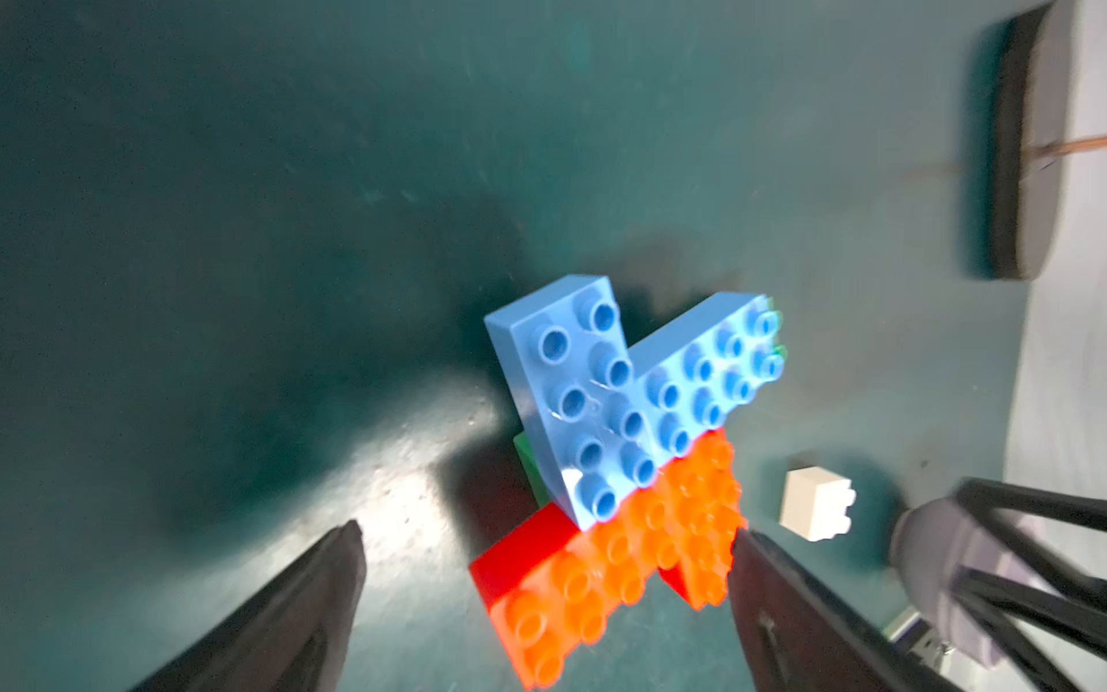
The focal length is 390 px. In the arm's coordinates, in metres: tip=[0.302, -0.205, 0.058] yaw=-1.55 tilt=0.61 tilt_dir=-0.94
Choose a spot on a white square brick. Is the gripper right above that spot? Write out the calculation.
White square brick: at (820, 493)
Spot straight below the gripper: (483, 474)
Gap right in the image ≈ 0.193 m
Gap up in the image ≈ -0.051 m
Image right, in the arm's axes = (cos(yaw), sin(yaw)) = (cos(-1.55), sin(-1.55)) = (0.021, -1.000)
Image up, in the arm's axes = (-sin(yaw), cos(yaw)) = (1.000, 0.021)
Move = gap right * image right + gap up * image up = 0.193 * (0.021, -1.000) + (-0.051) * (1.000, 0.021) = (-0.047, -0.194) m
Target = tip + move = (0.302, -0.205) + (-0.047, -0.194) = (0.255, -0.399) m
Distance to move = sqrt((-0.047)^2 + (-0.194)^2) = 0.200 m
Lined up (within 0.02 m)? 0.200 >= 0.02, so no
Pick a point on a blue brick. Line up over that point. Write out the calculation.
Blue brick: at (705, 361)
Spot straight below the gripper: (483, 474)
Gap right in the image ≈ 0.062 m
Gap up in the image ≈ 0.038 m
Image right, in the arm's axes = (cos(yaw), sin(yaw)) = (cos(-1.55), sin(-1.55)) = (0.021, -1.000)
Image up, in the arm's axes = (-sin(yaw), cos(yaw)) = (1.000, 0.021)
Move = gap right * image right + gap up * image up = 0.062 * (0.021, -1.000) + 0.038 * (1.000, 0.021) = (0.039, -0.061) m
Target = tip + move = (0.302, -0.205) + (0.039, -0.061) = (0.341, -0.266) m
Distance to move = sqrt(0.039^2 + (-0.061)^2) = 0.072 m
Lined up to begin with (within 0.02 m)? 0.072 >= 0.02, so no
